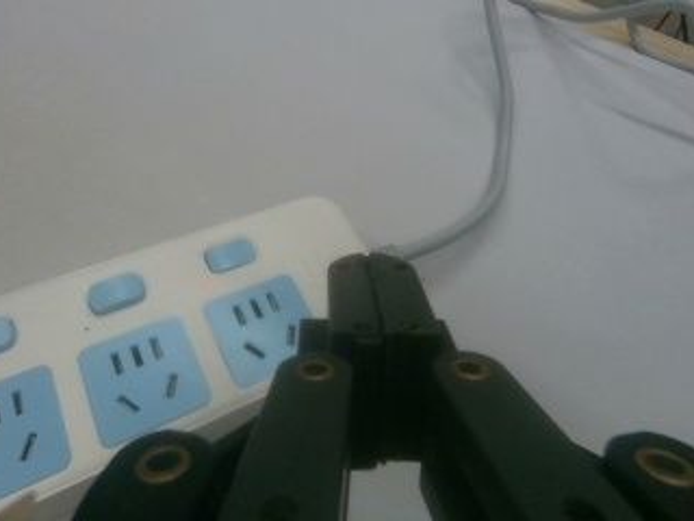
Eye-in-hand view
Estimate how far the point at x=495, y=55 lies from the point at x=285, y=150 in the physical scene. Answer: 0.172 meters
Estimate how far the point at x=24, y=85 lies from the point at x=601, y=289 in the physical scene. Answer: 0.319 meters
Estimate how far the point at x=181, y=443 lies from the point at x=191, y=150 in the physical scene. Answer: 0.206 meters
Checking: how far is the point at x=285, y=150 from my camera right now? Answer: 0.251 meters
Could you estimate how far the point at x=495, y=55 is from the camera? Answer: 0.323 meters
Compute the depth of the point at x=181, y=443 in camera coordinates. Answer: 0.060 meters
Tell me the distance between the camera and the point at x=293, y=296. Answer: 0.172 meters
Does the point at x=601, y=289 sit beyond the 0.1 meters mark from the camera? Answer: yes
